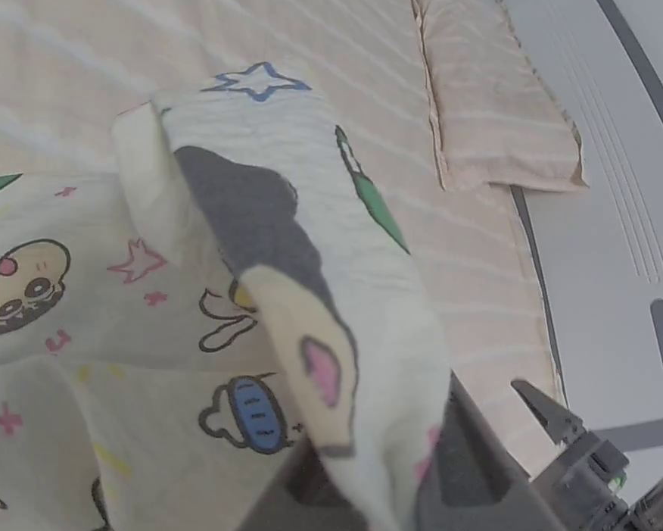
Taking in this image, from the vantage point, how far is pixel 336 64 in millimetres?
489

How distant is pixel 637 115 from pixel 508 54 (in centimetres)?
36.5

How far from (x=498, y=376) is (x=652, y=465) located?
431 mm

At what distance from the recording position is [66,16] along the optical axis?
239 millimetres

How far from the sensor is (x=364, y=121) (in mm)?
510

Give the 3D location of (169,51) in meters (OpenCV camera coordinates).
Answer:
(-0.152, -0.180, 0.307)

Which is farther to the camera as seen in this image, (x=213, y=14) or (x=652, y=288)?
(x=652, y=288)

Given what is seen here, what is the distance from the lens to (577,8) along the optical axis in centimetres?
81.0

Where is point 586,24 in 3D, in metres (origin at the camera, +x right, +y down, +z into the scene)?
(0.705, -0.633, 0.793)

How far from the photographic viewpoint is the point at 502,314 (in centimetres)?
70.9

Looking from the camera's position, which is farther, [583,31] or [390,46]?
[583,31]

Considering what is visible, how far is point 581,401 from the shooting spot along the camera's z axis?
761 mm

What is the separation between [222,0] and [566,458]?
1.792 feet

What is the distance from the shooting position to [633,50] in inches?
27.63

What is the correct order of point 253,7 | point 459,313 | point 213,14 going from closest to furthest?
point 213,14, point 253,7, point 459,313

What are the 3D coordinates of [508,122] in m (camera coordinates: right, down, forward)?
(0.344, -0.268, 0.677)

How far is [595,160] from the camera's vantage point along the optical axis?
2.538 ft

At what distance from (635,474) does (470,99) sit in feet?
2.797

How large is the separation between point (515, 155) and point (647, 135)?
364 millimetres

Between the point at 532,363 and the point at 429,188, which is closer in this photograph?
the point at 429,188

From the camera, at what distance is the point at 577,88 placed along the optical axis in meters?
0.811

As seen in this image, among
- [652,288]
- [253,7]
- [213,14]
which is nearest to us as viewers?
[213,14]

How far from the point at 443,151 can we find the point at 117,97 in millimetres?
546
